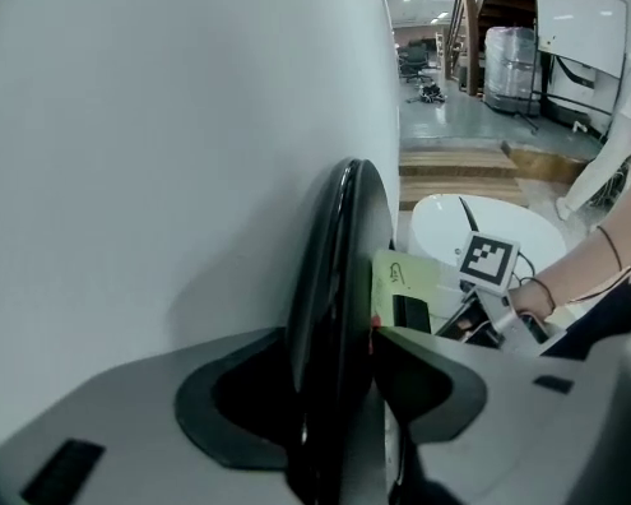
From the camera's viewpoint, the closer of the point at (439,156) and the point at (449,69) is the point at (439,156).
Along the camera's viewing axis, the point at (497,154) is 1.2 metres out.
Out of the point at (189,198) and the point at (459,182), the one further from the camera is the point at (459,182).
